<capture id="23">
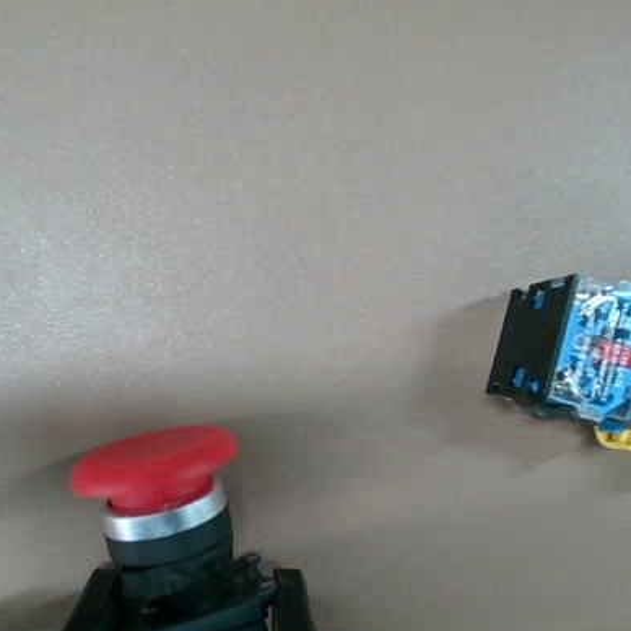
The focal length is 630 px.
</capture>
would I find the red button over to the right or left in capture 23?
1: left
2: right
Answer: 1
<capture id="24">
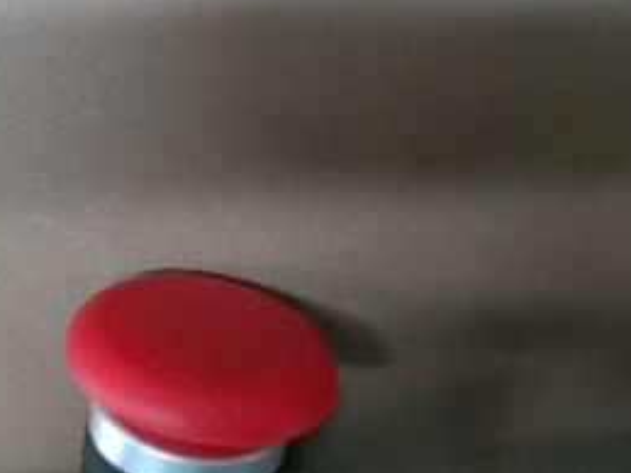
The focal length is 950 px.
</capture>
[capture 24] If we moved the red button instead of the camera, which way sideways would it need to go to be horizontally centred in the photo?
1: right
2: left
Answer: 1
